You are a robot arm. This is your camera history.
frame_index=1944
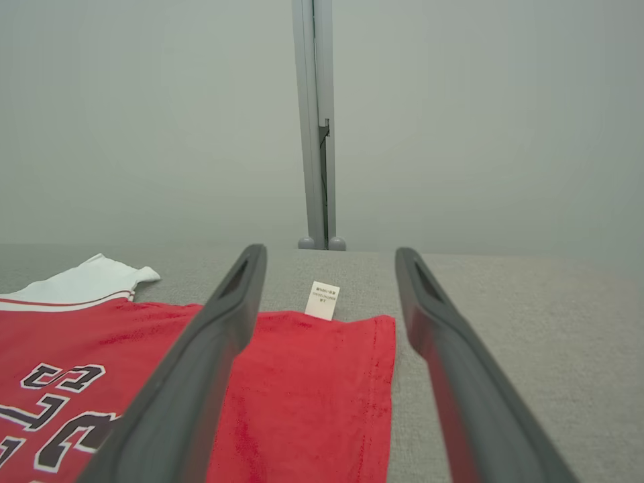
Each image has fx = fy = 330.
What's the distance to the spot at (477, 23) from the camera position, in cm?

53.3 cm

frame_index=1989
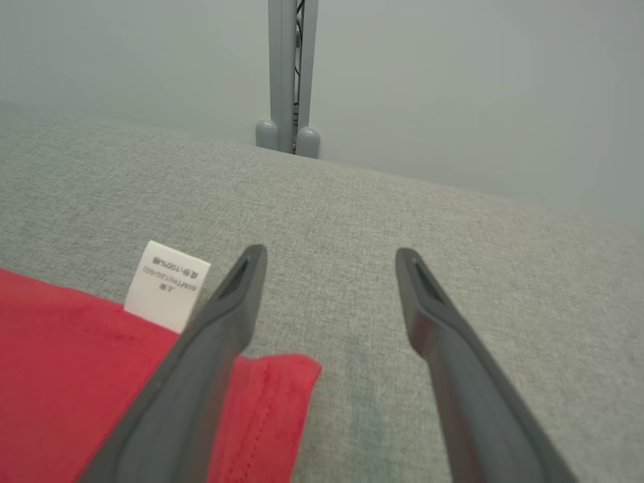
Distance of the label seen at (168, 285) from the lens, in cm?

13.1 cm

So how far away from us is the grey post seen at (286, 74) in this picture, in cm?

49.7 cm

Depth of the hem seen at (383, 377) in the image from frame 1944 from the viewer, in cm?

24.0 cm

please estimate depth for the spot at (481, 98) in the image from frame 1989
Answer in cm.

45.2 cm

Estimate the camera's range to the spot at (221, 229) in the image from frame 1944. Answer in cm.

80.1 cm

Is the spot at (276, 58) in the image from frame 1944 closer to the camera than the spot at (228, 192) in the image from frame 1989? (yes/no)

No

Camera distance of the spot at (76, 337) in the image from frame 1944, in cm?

29.4 cm

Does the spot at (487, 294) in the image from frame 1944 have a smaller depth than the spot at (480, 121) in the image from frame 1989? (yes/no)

Yes

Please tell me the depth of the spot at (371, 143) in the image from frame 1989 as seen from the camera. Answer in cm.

54.3 cm

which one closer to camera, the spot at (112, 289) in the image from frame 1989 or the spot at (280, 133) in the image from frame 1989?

The spot at (112, 289) in the image from frame 1989

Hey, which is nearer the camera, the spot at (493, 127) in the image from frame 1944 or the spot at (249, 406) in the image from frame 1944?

The spot at (249, 406) in the image from frame 1944

